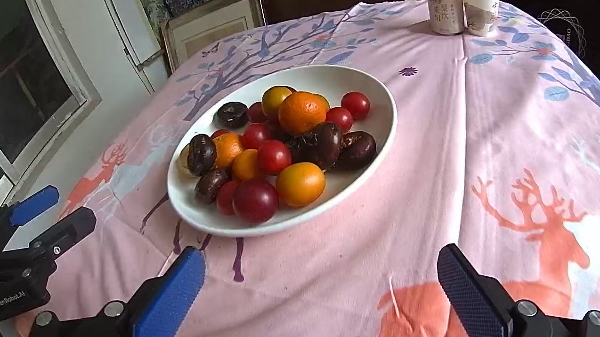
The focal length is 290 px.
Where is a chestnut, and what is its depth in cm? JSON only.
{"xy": [358, 146], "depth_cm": 25.2}
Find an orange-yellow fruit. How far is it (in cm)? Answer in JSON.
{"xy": [301, 182], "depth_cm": 23.4}
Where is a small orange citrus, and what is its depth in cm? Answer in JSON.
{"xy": [227, 144], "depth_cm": 28.3}
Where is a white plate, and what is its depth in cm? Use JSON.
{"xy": [329, 80], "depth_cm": 36.1}
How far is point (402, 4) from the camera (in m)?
0.599
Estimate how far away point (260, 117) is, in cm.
35.1
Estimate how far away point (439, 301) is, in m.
0.166
